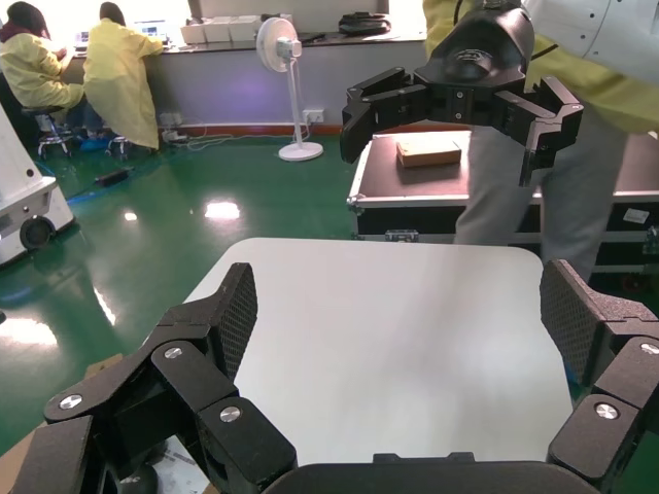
Operator: what is distance of the spot at 167,107 to the camera
Round it. Reply in plain English.
Robot: From the viewpoint of this photo, the spot at 167,107 is 13 feet away.
Operator: Judging by depth only, is the spot at 117,235 nearer to the viewer than the spot at 554,364?
Robot: no
Operator: Distance from camera to the spot at 461,188: does it exceed 8.9 feet?
Robot: no
